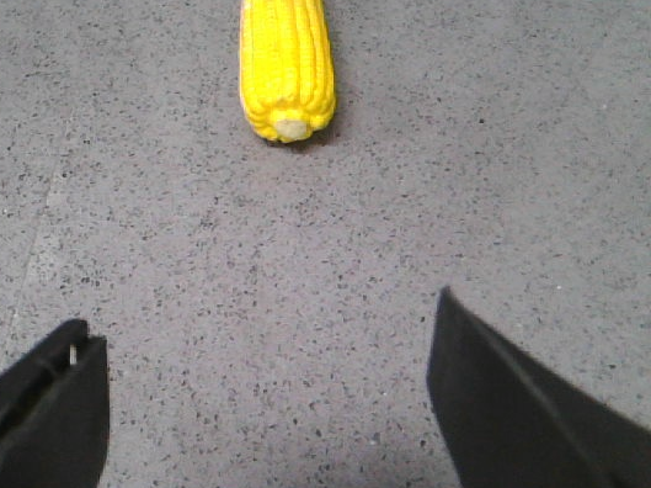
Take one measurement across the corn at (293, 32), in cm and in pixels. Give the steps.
Real size ≈ 5.0 cm
Endpoints: (239, 36), (327, 31)
Apparent size = √((327 - 239)² + (36 - 31)²) = 88 px
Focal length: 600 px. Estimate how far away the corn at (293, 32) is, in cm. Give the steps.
Distance = focal length · real size / apparent size = 600 · 5.0 / 88 = 34.1 cm
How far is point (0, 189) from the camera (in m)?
0.322
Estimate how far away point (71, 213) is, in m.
0.313
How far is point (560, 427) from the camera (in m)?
0.074
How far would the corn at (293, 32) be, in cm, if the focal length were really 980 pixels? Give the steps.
Distance = focal length · real size / apparent size = 980 · 5.0 / 88 = 55.7 cm
